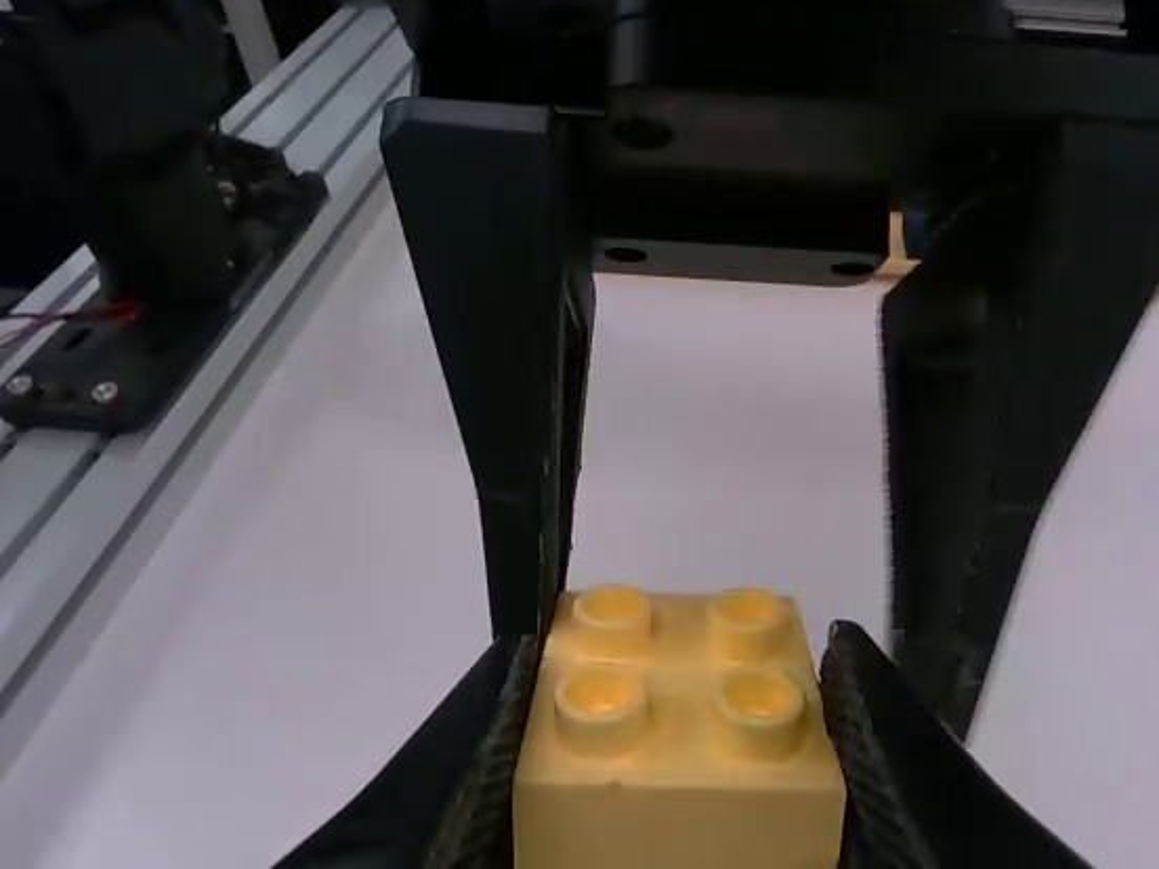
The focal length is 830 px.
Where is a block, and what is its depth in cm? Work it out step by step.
Location: (677, 794)
Endpoints: (525, 727), (824, 727)
Apparent span = 824 − 525 = 299 px
Real span ≈ 2.9 cm
Depth = focal length × real span ÷ apparent span = 830 × 2.9 ÷ 299 = 8.1 cm
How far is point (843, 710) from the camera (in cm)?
7.7
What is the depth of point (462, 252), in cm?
9.4
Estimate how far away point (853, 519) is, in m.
0.357
